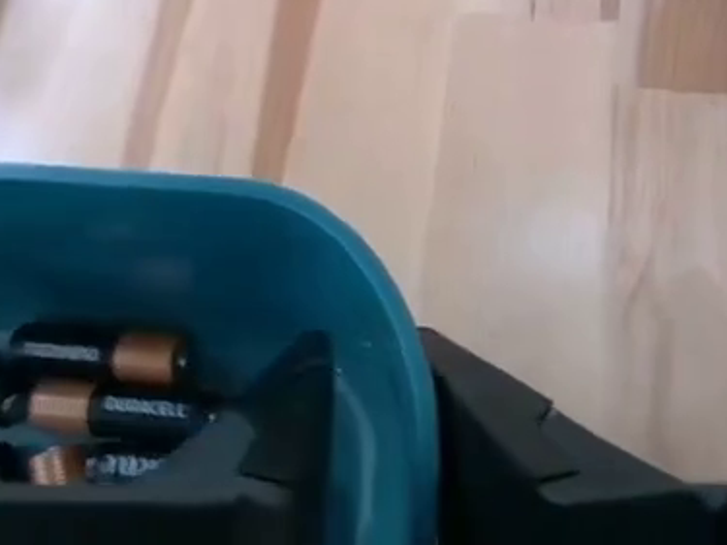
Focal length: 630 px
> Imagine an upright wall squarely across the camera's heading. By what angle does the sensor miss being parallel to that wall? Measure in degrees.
74
